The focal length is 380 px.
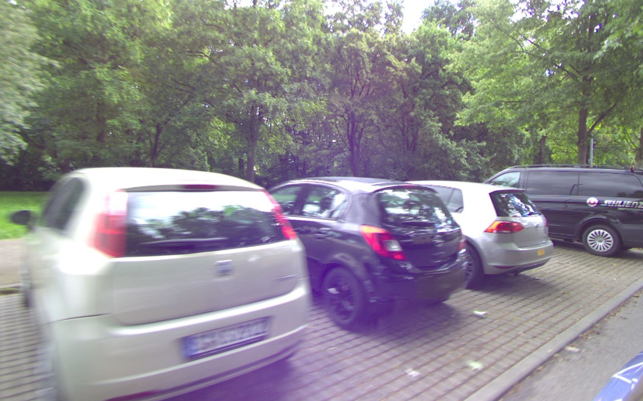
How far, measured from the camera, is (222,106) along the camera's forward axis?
1815 cm

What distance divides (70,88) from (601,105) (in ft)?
65.1

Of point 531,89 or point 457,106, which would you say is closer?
point 531,89

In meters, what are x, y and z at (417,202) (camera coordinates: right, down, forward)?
(1.10, 0.02, 4.44)

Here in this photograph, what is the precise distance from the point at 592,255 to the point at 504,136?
681 inches

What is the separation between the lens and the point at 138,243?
409 centimetres

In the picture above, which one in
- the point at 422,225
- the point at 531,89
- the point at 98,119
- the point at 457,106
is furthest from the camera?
the point at 457,106

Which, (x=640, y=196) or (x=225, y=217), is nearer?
(x=225, y=217)

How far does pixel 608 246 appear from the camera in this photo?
831 centimetres

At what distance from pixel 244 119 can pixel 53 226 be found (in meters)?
17.0

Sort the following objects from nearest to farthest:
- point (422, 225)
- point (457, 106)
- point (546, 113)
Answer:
point (422, 225) < point (546, 113) < point (457, 106)

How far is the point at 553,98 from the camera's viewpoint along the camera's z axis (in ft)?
41.5

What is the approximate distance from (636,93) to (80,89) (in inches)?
838

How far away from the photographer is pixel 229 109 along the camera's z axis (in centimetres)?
2107

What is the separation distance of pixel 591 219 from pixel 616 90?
6038 millimetres

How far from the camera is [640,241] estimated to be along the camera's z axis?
788 cm

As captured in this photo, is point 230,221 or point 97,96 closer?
point 230,221

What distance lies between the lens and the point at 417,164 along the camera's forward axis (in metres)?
21.8

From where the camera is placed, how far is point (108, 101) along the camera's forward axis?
1613cm

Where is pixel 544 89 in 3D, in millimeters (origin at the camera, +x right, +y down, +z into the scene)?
(6992, -3359, 11997)

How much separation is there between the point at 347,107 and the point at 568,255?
1401cm

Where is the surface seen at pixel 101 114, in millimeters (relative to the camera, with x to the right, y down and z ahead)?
(-9702, -3640, 16701)

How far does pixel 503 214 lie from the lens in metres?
5.23
